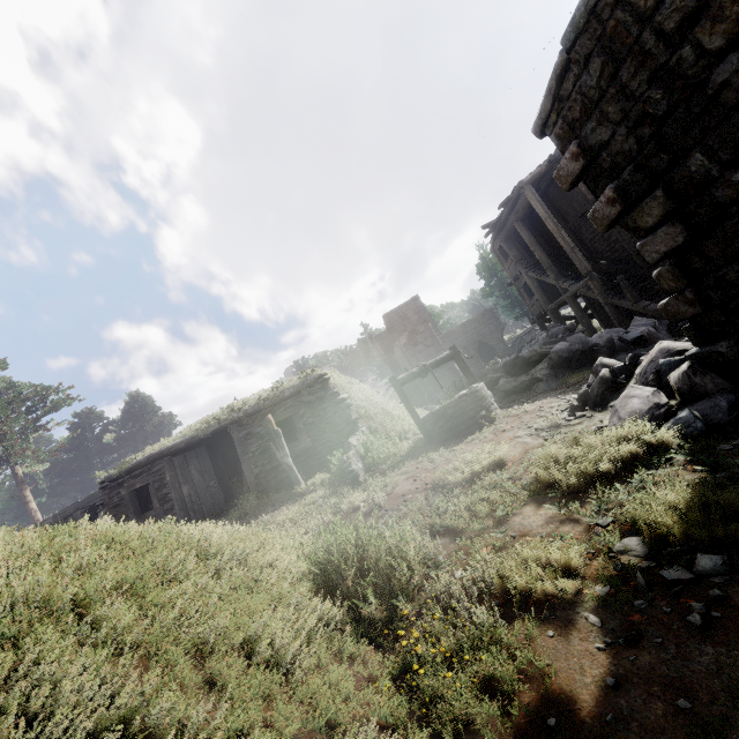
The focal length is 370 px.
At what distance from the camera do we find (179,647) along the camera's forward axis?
2.38m

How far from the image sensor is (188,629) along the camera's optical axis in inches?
98.3

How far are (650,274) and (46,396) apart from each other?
36.9 meters

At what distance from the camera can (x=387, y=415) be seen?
520 inches

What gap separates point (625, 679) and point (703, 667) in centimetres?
41

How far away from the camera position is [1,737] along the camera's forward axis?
1508mm

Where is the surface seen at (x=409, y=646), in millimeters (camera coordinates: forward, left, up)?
(2963, -319, -2218)

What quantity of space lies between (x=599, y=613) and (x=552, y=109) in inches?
243

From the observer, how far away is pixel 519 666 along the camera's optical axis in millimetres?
2480

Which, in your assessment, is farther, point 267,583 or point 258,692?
point 267,583

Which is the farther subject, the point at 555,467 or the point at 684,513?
the point at 555,467

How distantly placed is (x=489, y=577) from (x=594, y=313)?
21.9 metres

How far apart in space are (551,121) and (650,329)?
22.4 feet

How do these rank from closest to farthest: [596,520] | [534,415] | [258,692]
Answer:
[258,692] → [596,520] → [534,415]

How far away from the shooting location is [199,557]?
3.40m

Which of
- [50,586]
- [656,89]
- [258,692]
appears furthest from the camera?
[656,89]

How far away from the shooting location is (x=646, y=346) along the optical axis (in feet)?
31.1

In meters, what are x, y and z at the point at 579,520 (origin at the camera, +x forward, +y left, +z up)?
(3.74, -2.12, -1.53)

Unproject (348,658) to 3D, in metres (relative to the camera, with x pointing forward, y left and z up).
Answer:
(2.96, 0.17, -2.31)

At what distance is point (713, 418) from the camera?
4.34m

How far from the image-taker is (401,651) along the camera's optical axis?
3.04 m

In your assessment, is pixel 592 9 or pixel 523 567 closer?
pixel 523 567

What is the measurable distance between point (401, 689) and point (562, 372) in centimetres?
940
